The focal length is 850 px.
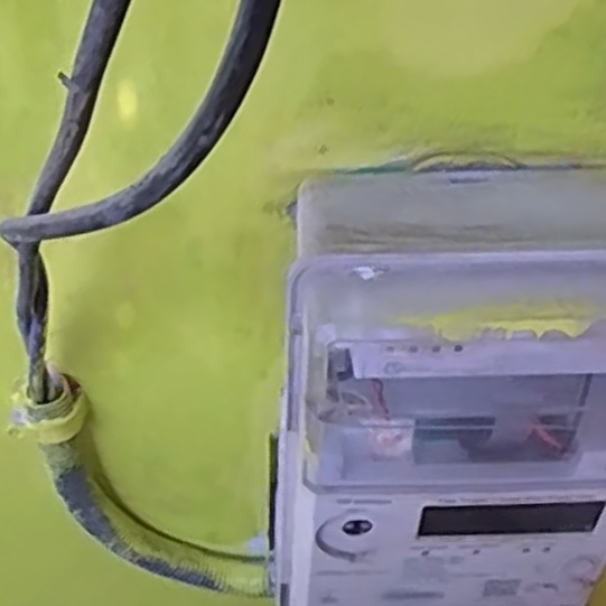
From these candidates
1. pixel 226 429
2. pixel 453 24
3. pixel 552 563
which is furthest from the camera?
pixel 226 429

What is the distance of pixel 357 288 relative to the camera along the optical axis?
268mm

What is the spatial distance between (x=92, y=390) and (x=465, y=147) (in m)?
0.209

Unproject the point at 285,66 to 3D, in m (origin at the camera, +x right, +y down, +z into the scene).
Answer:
(-0.006, -0.081, 0.290)

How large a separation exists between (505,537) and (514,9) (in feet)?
0.642

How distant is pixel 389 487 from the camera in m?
0.310

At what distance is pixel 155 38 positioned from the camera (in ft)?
0.930

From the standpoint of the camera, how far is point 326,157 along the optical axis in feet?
1.046

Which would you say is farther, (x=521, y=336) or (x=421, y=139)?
(x=421, y=139)

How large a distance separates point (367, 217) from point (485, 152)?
0.058 meters

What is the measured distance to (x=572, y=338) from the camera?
0.259 m

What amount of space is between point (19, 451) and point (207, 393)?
117 mm

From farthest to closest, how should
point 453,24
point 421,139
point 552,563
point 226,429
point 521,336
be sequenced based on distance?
point 226,429, point 552,563, point 421,139, point 453,24, point 521,336

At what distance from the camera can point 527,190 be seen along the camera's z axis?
309 millimetres

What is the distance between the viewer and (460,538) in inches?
13.12

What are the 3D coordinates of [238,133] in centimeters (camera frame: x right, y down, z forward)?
(-2.4, -6.1, 30.6)

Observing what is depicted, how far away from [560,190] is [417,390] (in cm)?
8.9

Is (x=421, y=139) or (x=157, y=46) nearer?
(x=157, y=46)

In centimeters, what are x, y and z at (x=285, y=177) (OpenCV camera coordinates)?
(-0.7, -4.8, 32.4)

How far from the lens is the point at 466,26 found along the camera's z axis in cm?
28.6

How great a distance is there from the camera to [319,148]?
0.316 metres

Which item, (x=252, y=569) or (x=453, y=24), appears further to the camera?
(x=252, y=569)

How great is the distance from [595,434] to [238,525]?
248 mm
